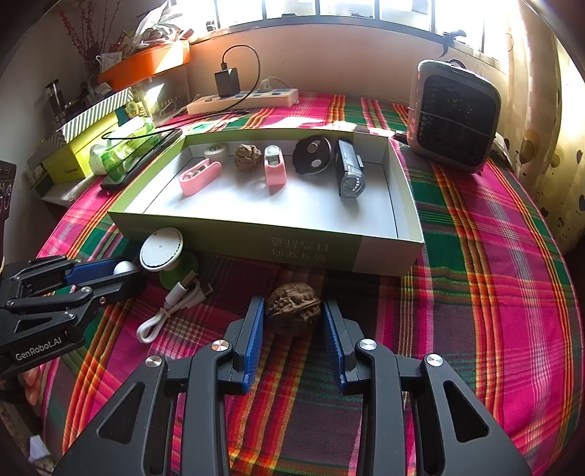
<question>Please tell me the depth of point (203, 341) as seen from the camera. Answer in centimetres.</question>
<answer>12.0 cm, roughly.</answer>
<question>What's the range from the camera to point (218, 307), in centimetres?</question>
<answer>Looks like 13.4 cm.</answer>
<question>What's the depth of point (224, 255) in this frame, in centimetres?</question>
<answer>It's 15.9 cm away.</answer>
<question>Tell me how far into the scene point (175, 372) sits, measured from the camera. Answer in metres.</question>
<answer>Close to 0.065 m.</answer>
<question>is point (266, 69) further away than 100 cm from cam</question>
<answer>nope</answer>
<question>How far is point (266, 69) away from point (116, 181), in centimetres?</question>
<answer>About 46.0 cm apart.</answer>
